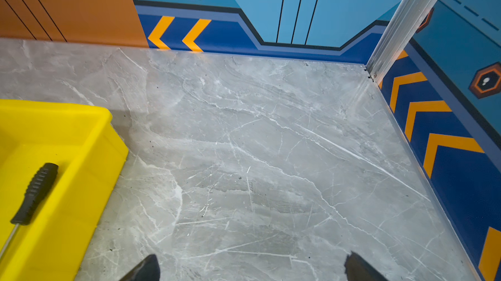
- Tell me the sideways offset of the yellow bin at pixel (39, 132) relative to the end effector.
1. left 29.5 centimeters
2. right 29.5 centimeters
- 1. left 29.5 centimeters
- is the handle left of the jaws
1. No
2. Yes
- 2. Yes
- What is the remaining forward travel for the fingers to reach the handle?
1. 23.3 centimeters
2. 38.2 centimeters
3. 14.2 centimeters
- 3. 14.2 centimeters
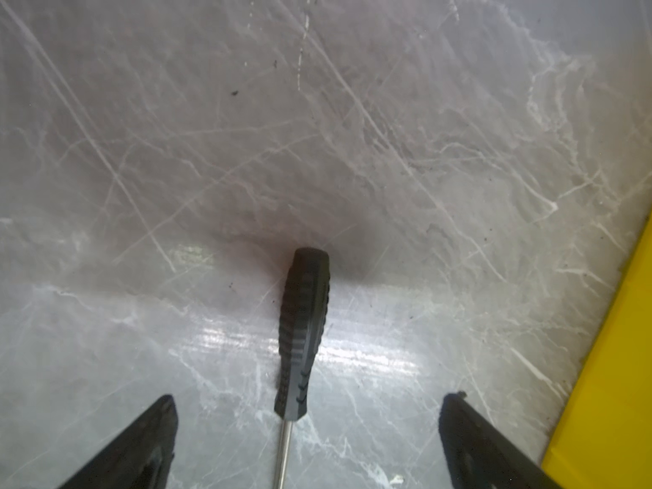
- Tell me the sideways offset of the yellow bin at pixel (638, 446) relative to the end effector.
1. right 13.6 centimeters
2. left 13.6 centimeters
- 1. right 13.6 centimeters
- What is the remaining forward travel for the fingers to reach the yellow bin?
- 0.8 centimeters.
